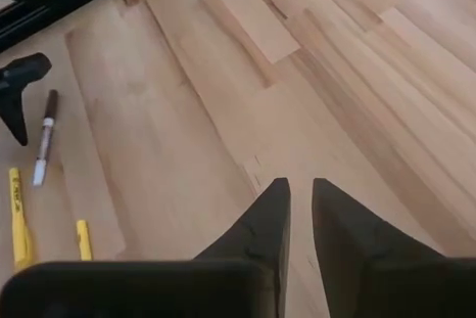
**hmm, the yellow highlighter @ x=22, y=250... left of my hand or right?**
Left

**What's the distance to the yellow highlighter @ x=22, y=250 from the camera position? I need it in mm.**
347 mm

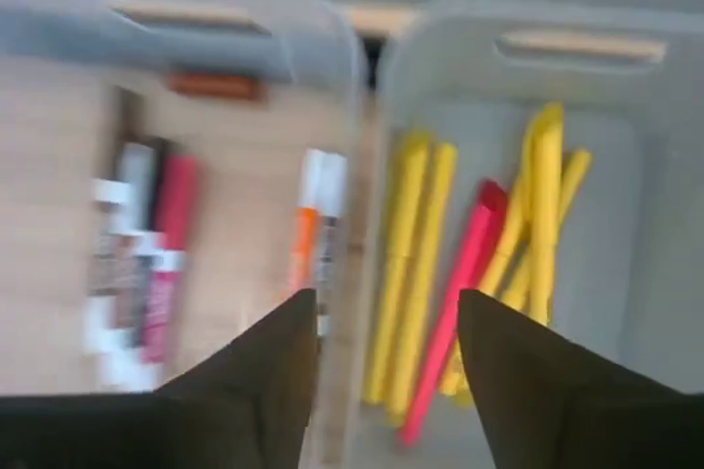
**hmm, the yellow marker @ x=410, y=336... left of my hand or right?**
Right

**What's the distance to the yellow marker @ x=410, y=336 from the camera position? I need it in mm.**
202 mm

